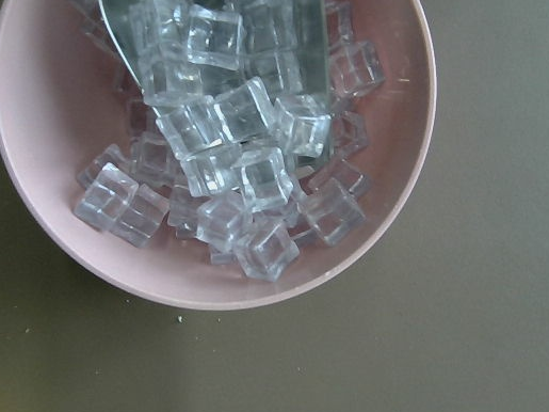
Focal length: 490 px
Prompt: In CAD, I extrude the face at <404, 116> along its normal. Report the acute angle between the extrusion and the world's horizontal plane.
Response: 14 degrees

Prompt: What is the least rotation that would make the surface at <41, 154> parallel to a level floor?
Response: 73 degrees

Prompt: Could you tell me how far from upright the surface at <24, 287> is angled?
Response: 90 degrees

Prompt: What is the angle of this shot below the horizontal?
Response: 85 degrees

